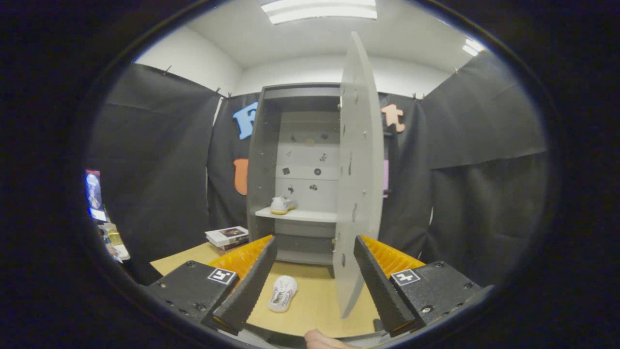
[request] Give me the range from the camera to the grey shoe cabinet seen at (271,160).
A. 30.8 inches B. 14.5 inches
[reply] A
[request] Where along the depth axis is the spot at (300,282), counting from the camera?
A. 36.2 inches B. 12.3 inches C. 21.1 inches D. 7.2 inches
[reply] C
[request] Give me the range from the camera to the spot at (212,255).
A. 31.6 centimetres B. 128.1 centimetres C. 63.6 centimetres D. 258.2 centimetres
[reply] C
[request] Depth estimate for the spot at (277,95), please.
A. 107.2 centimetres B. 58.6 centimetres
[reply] B
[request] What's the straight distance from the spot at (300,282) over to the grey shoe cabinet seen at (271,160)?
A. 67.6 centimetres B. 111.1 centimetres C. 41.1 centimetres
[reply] A
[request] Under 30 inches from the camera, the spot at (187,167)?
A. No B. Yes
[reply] A
